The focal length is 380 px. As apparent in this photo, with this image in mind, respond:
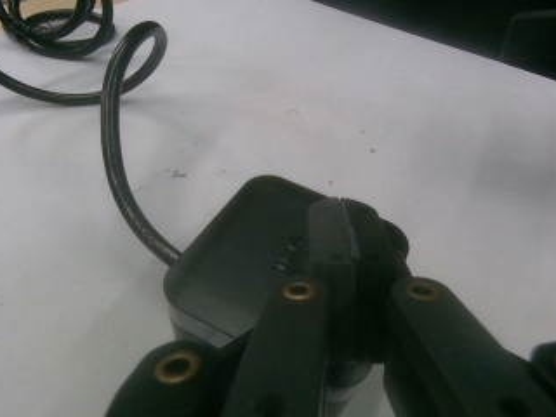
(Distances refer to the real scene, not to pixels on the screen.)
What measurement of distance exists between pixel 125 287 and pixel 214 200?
6.3cm

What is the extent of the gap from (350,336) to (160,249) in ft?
0.312

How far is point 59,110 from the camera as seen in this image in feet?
0.804

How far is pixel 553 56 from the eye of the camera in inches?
7.87

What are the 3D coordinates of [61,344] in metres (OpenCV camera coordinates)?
(-0.080, 0.051, 0.145)

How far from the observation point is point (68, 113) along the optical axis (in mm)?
243

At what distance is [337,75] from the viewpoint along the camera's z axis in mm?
318

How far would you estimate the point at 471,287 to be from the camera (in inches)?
7.06

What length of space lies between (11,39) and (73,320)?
0.261 m

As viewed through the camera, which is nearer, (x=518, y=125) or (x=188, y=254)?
(x=188, y=254)

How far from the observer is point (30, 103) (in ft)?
0.810

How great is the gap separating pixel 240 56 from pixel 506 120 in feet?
0.745

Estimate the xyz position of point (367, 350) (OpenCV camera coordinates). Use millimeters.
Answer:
(19, 30, 78)

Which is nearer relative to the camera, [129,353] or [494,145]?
[129,353]

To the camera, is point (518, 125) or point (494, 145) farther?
point (518, 125)

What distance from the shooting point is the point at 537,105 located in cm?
32.0

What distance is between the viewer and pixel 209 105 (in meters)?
0.266

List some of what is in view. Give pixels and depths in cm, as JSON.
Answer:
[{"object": "power block", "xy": [238, 261], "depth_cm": 10.8}]
